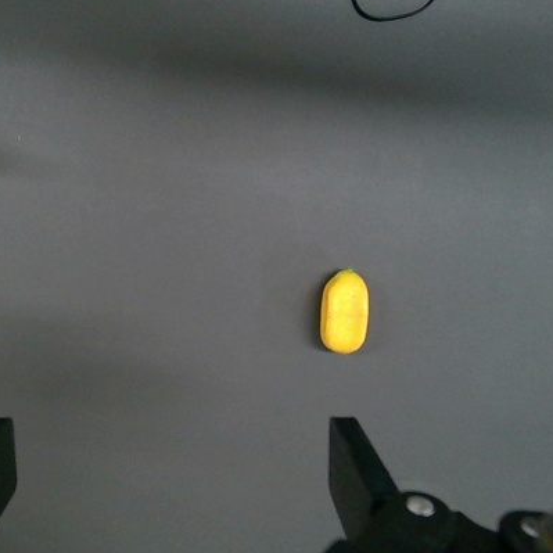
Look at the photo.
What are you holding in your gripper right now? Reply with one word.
Nothing
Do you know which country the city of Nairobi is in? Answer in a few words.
It's in Kenya.
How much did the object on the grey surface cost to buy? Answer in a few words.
I can't tell from the photo.
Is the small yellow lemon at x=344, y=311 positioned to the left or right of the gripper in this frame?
right
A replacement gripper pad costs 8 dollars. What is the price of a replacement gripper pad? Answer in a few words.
8 dollars
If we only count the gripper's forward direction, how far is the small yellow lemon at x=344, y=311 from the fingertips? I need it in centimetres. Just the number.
37.8
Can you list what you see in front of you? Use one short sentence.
I see a yellow, fruit-like object on a grey surface, a thin black cord and my black gripper fingers.
